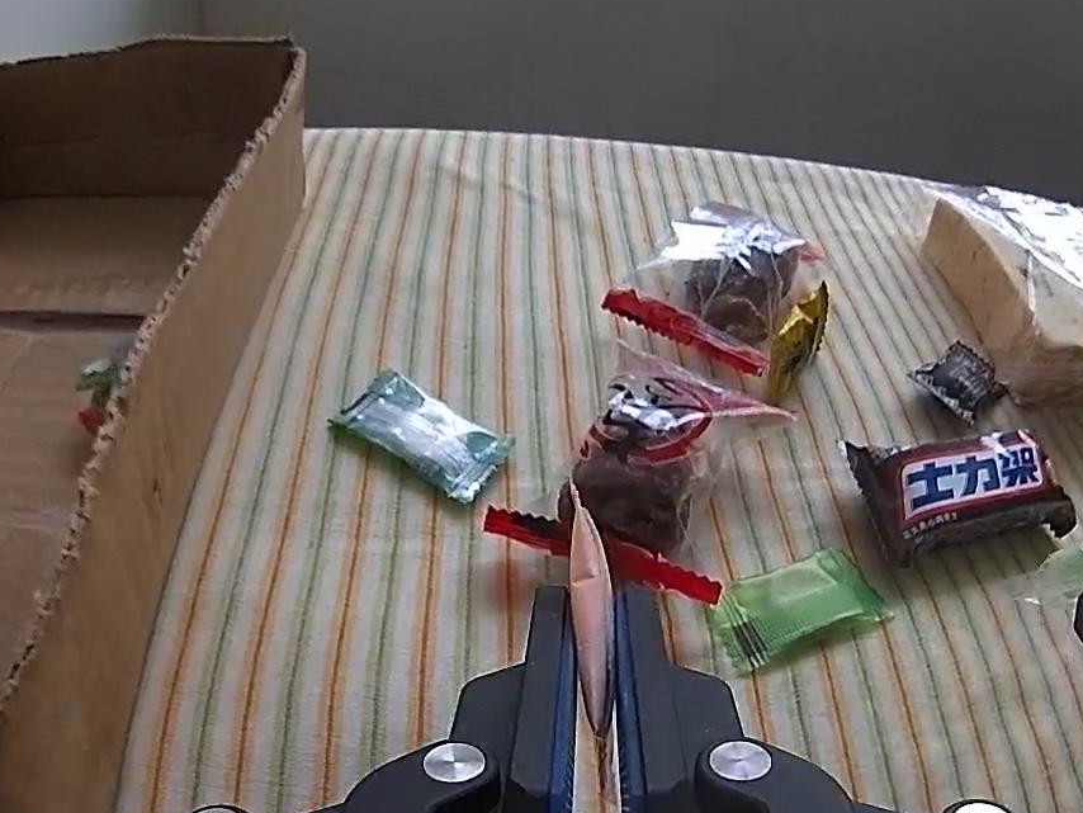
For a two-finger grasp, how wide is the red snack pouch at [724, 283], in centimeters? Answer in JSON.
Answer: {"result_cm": 4.7}
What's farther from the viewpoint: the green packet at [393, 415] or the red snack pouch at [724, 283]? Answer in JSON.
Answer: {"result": "red snack pouch"}
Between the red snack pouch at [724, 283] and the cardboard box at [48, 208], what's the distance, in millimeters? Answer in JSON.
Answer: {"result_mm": 264}
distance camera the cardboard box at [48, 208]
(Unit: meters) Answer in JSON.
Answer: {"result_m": 0.251}
